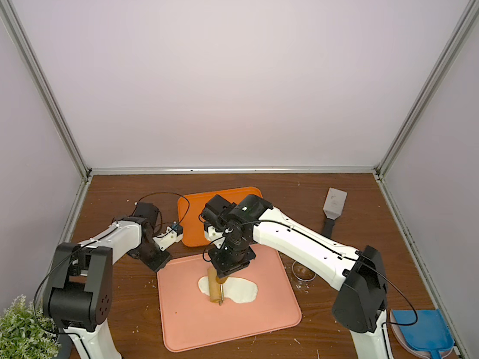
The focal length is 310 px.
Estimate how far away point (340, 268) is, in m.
0.504
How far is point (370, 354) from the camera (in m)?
0.584
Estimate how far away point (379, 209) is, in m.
1.125
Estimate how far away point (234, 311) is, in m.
0.881
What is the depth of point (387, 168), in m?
1.228
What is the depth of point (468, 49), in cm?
86.1
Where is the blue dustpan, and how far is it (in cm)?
(432, 338), 82.1 cm
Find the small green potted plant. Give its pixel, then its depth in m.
(19, 338), 0.675 m
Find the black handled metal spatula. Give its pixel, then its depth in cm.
(333, 207), 112.4 cm
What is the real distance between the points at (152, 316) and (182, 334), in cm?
9.9
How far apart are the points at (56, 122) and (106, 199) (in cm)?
31.0
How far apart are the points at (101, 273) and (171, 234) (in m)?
0.408
